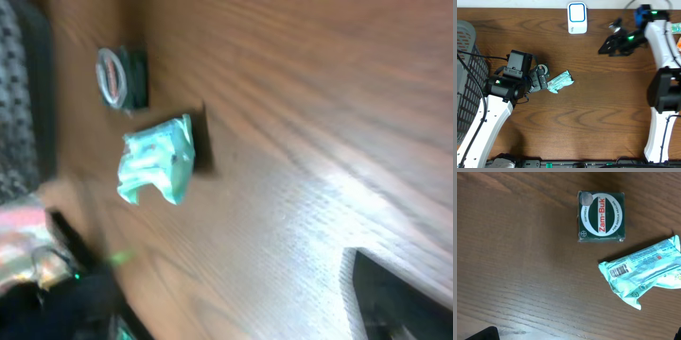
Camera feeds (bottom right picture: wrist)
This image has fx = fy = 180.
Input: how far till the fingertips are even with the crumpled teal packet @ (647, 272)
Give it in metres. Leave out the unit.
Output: 0.145
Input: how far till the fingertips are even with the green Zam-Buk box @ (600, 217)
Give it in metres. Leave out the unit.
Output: 0.176
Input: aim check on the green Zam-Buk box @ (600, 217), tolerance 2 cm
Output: No
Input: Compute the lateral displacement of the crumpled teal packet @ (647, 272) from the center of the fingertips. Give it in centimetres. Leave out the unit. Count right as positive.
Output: 8.0
